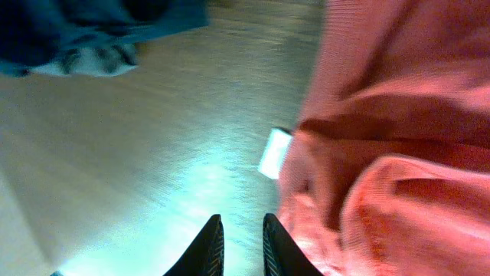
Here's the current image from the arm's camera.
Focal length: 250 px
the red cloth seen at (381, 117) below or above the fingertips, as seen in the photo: Above.
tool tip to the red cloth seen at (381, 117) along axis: 4.0 cm.
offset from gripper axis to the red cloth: 6.6 cm to the right, 2.9 cm up.
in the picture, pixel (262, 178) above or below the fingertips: Above.
